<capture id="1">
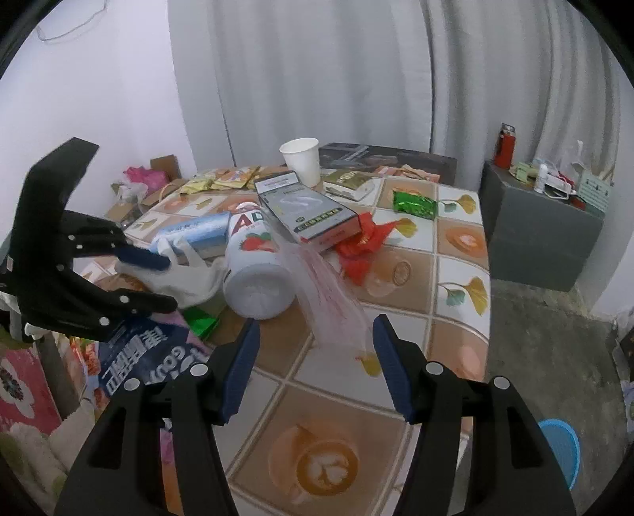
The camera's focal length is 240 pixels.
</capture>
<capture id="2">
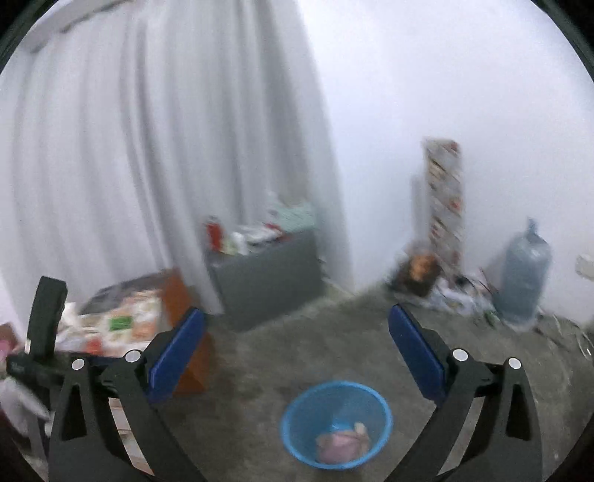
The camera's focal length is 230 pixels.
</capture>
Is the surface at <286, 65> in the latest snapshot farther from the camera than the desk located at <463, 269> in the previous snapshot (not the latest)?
Yes
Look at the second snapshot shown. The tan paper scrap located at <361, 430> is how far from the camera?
19.0 inches
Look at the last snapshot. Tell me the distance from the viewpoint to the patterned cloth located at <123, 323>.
18.0 inches
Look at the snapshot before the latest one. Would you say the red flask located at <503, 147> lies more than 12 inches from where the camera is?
Yes
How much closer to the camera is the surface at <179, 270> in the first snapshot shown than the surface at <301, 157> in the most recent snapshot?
42.2 inches
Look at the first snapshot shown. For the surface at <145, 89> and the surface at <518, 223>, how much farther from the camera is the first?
9.7 inches
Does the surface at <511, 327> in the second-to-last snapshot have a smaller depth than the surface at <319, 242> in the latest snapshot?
Yes
